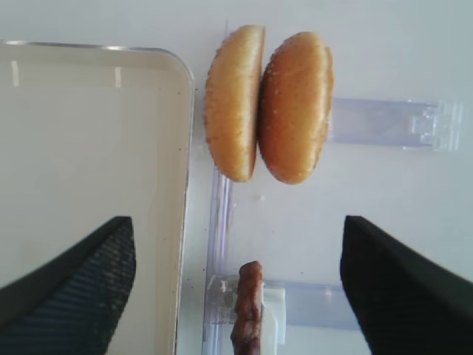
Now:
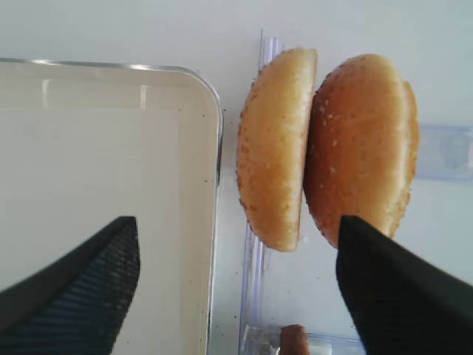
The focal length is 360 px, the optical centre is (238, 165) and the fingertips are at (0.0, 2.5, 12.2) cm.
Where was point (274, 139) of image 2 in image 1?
[231, 81]
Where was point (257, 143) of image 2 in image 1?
[219, 86]
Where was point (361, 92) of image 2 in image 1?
[295, 53]
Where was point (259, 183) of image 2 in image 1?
[219, 116]
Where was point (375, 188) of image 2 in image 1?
[303, 120]
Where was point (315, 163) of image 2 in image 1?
[264, 113]
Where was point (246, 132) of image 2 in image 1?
[211, 80]
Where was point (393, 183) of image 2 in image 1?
[315, 115]
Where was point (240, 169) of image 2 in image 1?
[206, 110]
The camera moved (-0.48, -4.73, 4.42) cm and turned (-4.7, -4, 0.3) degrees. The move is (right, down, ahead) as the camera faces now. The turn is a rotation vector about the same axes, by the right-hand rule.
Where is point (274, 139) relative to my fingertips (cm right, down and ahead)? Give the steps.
In image 1: (231, 81)
Lens distortion: small
Corrected for the turn = (231, 81) rotated by (4.7, 4, -0.3) degrees = (256, 49)
Parallax in y = 49 - 139 = -90 px
Pixels from centre = 49 - 165 = -116 px
Depth = (focal length · move down - pixels from centre · move ahead) / parallax = (360 · (-4.73) - (-116) · 4.42) / (-90) = (-1702.8 - (-512.72)) / (-90) = -1190.08 / (-90) = 13.2 cm
Right of the camera = (x - centre x) · depth / focal length = (274 - 238) · 13.2 / 360 = 1.3 cm
Down from the camera = (y - centre y) · depth / focal length = (139 - 165) · 13.2 / 360 = -1.0 cm
From the fingertips = (right, down, depth) - fingertips = (1.3, -1.0, 13.2) - (0.0, 2.5, 12.2) = (1.3, -3.5, 1.0) cm
Would closing now pinch that exact spot? no
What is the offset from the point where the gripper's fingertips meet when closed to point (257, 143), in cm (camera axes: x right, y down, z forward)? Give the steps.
In image 1: (219, 86)
Lens distortion: small
Corrected for the turn = (219, 86) rotated by (4.7, 4, -0.3) degrees = (244, 55)
Parallax in y = 55 - 143 = -88 px
Pixels from centre = 55 - 165 = -110 px
Depth = (focal length · move down - pixels from centre · move ahead) / parallax = (360 · (-4.73) - (-110) · 4.42) / (-88) = (-1702.8 - (-486.2)) / (-88) = -1216.6 / (-88) = 13.8 cm
Right of the camera = (x - centre x) · depth / focal length = (257 - 238) · 13.8 / 360 = 0.7 cm
Down from the camera = (y - centre y) · depth / focal length = (143 - 165) · 13.8 / 360 = -0.8 cm
From the fingertips = (right, down, depth) - fingertips = (0.7, -0.8, 13.8) - (0.0, 2.5, 12.2) = (0.7, -3.3, 1.6) cm
Would closing now pinch that exact spot? no
